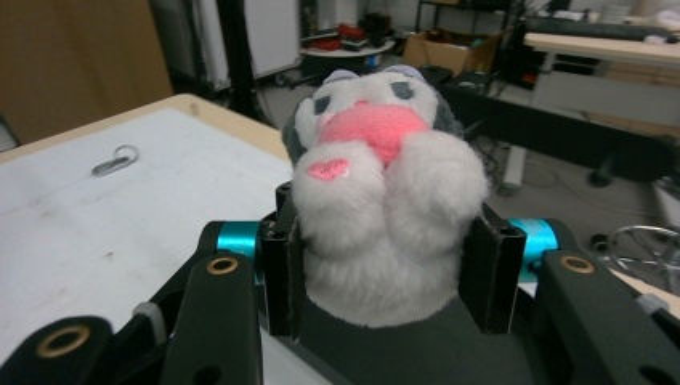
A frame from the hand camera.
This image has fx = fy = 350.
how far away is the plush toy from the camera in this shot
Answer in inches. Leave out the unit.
3.0
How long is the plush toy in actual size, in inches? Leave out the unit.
2.7
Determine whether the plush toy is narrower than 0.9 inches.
No
